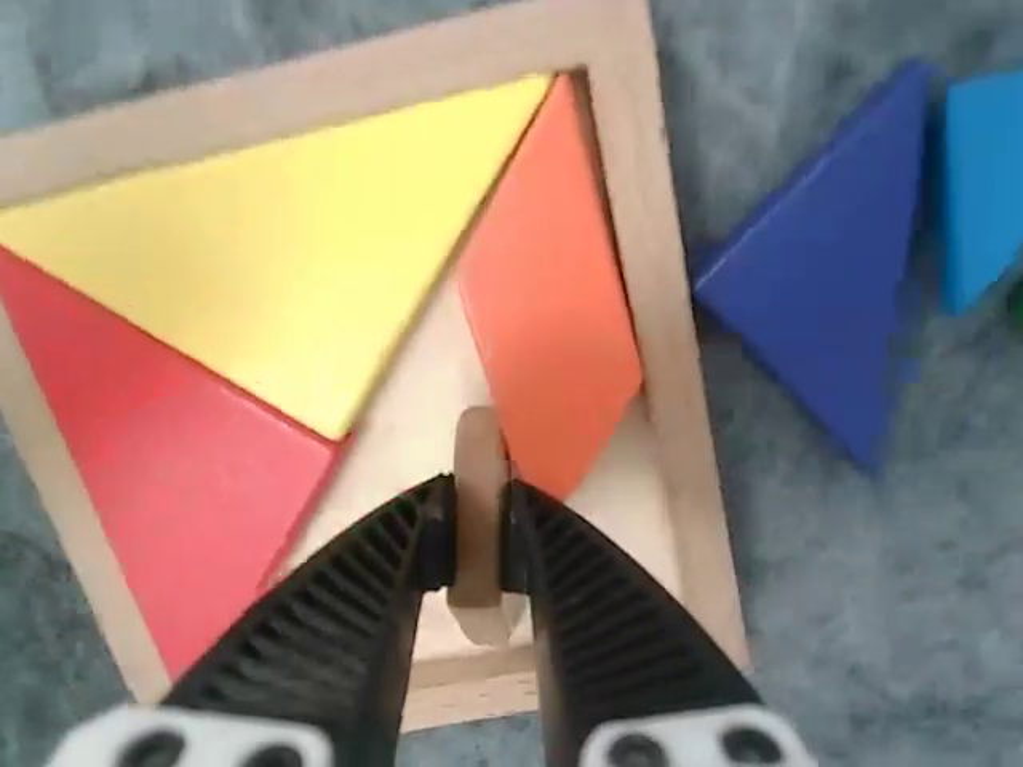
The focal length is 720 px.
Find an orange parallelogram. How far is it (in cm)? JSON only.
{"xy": [552, 318], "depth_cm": 12.0}
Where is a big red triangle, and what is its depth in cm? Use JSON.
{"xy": [154, 480], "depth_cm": 13.3}
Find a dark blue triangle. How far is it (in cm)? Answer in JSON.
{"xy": [830, 306], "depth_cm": 11.7}
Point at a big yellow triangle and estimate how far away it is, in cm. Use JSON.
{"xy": [290, 240], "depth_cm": 11.9}
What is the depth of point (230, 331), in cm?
12.4
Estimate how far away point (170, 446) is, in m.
0.131
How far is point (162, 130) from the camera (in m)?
0.116
